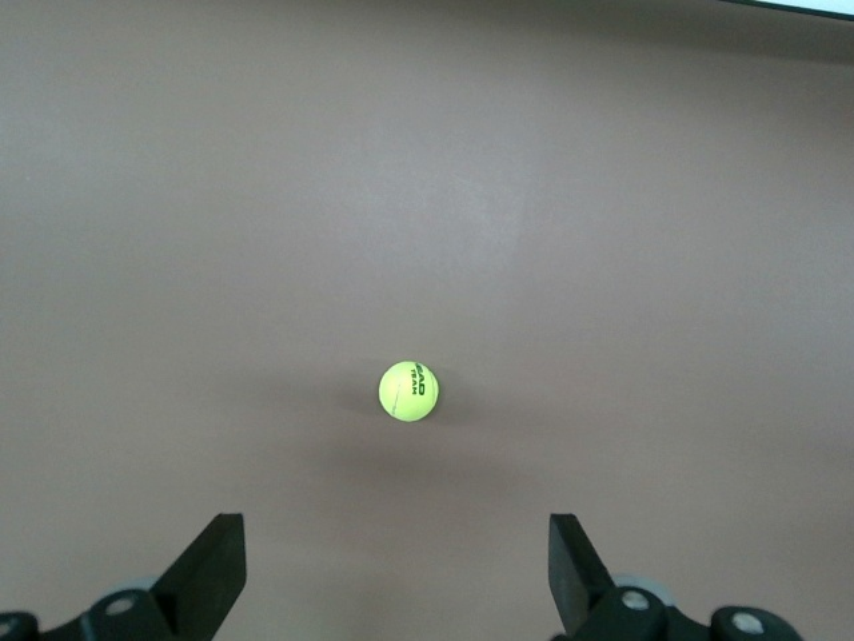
Prompt: Does the yellow-green tennis ball lie closer than 900 mm to the tips of the claw? Return a boolean.
Response: true

